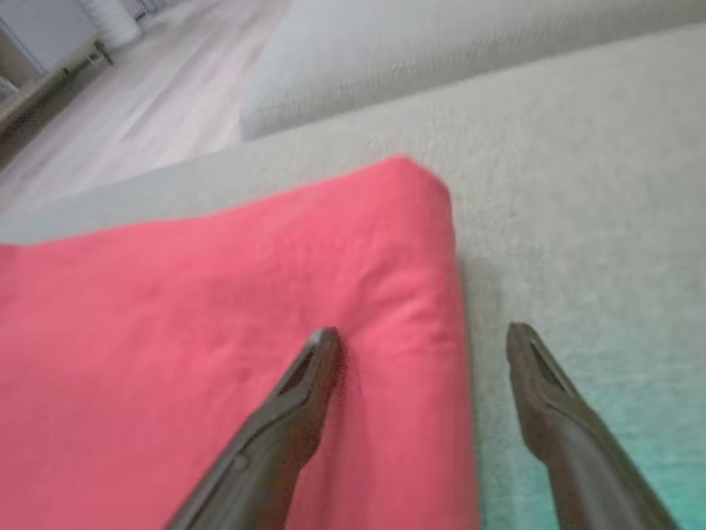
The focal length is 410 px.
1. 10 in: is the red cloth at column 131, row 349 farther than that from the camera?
No
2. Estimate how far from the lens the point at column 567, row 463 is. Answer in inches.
Roughly 2.4 in
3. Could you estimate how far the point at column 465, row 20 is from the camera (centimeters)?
Roughly 38.3 cm
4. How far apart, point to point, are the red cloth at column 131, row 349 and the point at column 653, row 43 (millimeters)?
Roughly 280 mm
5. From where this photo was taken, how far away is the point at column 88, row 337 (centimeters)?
Roughly 13.2 cm
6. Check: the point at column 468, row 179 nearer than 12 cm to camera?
No
